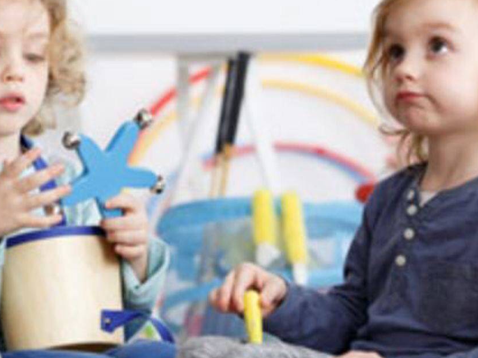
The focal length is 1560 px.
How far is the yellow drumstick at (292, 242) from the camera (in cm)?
259.4
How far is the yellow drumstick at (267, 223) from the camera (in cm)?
255.9
